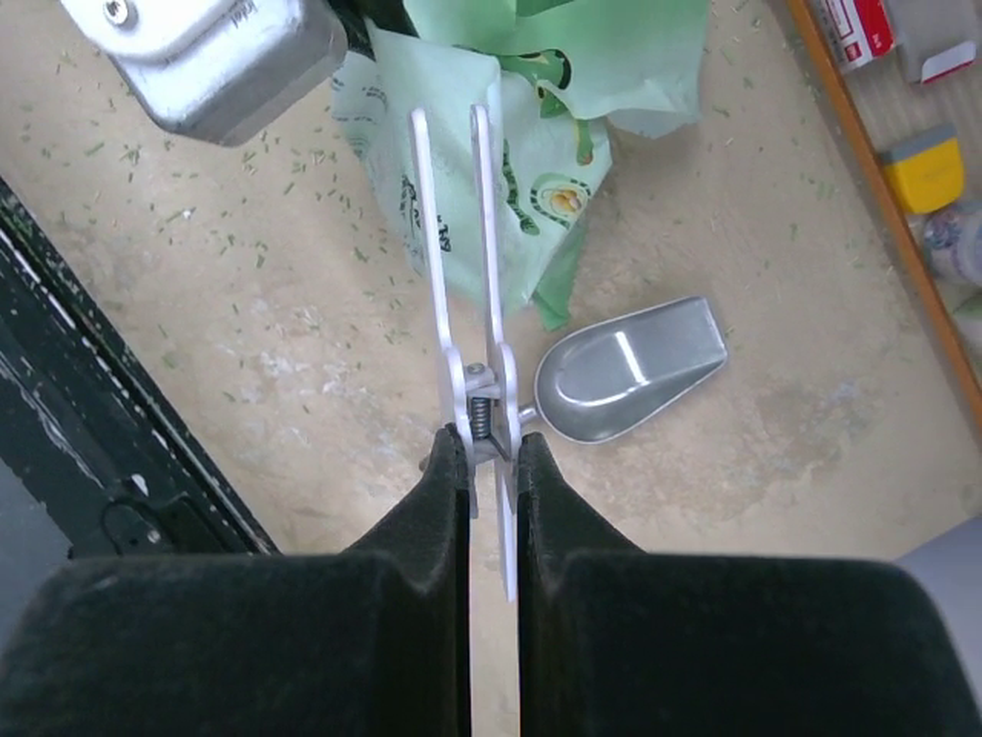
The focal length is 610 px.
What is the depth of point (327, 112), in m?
0.421
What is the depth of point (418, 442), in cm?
46.9
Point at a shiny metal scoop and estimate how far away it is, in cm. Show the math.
Location: (611, 375)
Endpoints: (599, 325), (641, 422)
Apparent span = sqrt((641 - 599)^2 + (422 - 325)^2) = 106 px
Physical span: about 7.7 cm
Distance = focal length * physical span / apparent span = 610 * 7.7 / 106 = 44.3 cm
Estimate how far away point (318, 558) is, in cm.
3.5
